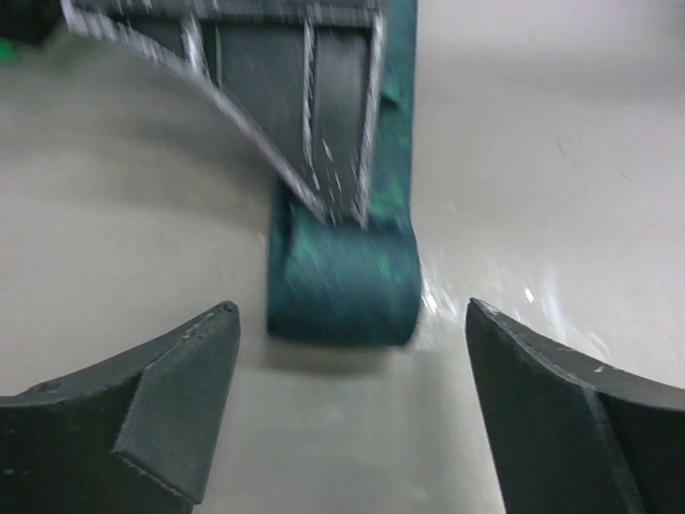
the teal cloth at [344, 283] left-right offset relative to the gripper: left 2 mm
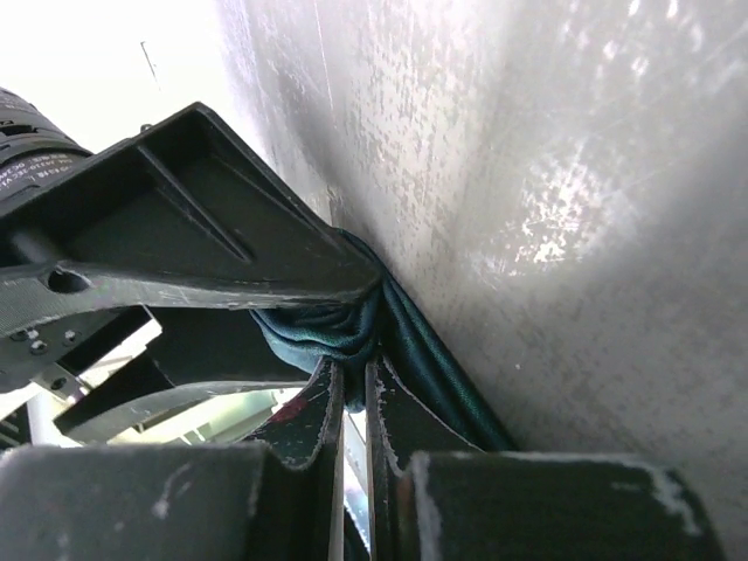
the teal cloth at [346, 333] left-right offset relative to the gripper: left 4 mm
